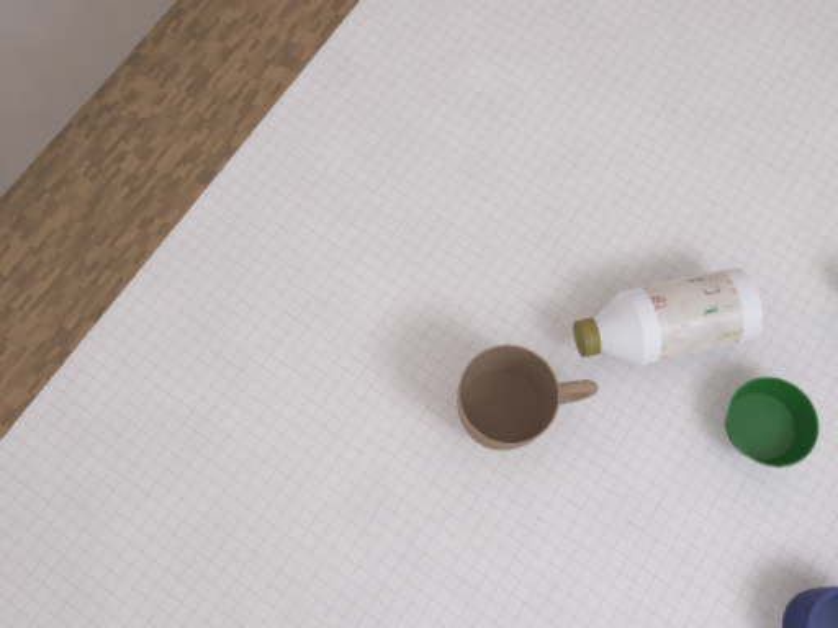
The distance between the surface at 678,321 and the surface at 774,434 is 12.8 cm.
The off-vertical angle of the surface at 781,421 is 90°.
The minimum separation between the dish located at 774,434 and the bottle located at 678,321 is 3.1 cm.
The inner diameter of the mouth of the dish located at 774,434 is 6.7 cm.
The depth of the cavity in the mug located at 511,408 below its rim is 6.3 cm.
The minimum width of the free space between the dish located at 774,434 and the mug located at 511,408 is 10.4 cm.
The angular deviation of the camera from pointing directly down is 17°.
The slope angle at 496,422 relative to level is 0°.
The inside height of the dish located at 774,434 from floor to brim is 2.3 cm.
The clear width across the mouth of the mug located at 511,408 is 7.2 cm.
